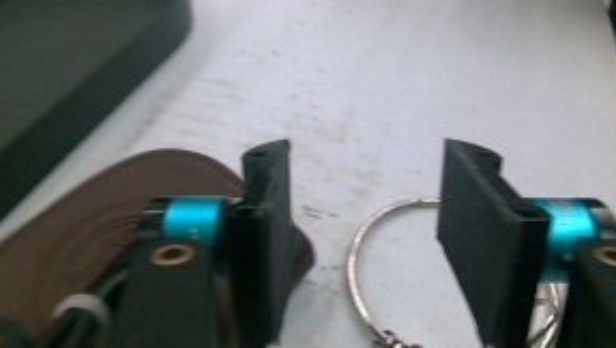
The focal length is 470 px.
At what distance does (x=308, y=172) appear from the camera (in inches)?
9.07

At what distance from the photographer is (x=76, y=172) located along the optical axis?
0.726 ft

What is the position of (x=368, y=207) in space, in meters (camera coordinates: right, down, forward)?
(0.028, 0.016, 0.218)

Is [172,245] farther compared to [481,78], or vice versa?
[481,78]

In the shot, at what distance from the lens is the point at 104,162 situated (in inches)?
8.95

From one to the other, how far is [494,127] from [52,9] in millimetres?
293

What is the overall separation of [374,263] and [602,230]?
0.413 feet

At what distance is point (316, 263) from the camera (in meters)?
0.20

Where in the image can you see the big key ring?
(451, 288)

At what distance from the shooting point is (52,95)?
10.10 inches

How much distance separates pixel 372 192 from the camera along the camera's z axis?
0.22 m

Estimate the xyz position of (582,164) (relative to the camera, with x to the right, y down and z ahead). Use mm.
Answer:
(150, -5, 247)

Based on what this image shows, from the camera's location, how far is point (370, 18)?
0.34 m

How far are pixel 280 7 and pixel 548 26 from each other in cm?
20.5

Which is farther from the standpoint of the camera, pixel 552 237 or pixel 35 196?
pixel 35 196

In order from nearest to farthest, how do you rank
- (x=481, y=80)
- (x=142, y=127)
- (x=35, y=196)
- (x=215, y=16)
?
(x=35, y=196) → (x=142, y=127) → (x=481, y=80) → (x=215, y=16)

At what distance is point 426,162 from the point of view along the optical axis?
24.1 cm

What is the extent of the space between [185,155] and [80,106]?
0.07 m
